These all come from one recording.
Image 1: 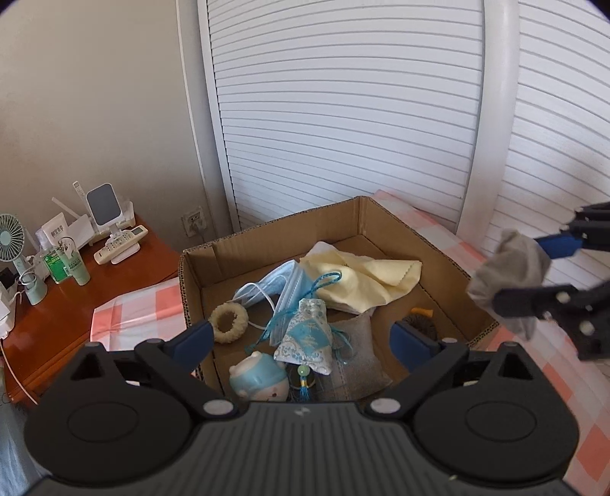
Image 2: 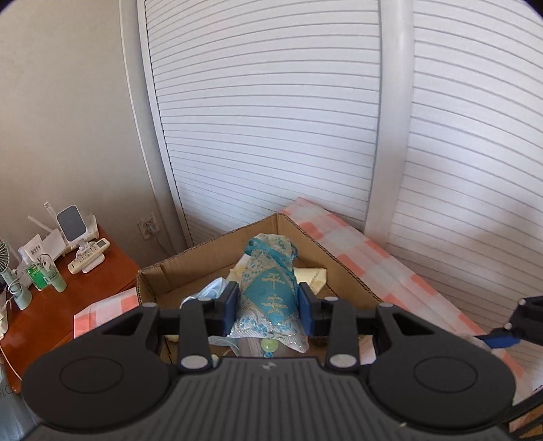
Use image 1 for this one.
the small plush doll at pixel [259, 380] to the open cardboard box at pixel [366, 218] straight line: 27 cm
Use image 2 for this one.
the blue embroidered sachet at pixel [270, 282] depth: 14 cm
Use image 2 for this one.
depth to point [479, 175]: 28 cm
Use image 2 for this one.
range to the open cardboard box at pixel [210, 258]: 39 cm
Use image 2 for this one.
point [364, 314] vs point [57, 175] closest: point [364, 314]
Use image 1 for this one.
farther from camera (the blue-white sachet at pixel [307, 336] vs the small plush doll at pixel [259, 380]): the blue-white sachet
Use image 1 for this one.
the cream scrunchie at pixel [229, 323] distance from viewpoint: 28 cm
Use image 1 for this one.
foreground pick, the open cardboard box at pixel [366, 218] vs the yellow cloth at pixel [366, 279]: the yellow cloth
